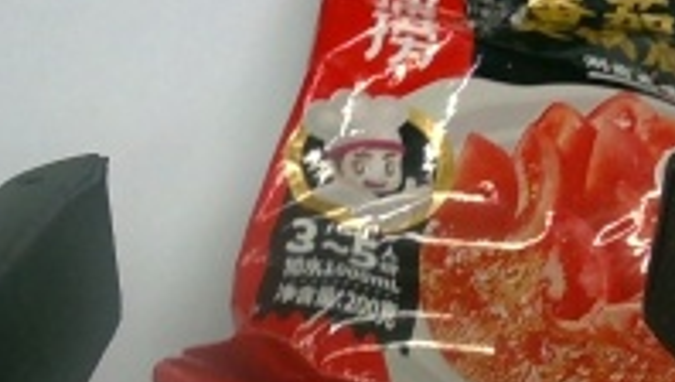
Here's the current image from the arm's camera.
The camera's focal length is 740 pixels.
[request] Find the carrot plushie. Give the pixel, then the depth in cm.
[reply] No carrot plushie in view, so I can't say.
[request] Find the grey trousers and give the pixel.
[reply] No grey trousers in view, so I can't say.
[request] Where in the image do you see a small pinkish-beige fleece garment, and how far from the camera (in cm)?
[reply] I can't see the small pinkish-beige fleece garment here.
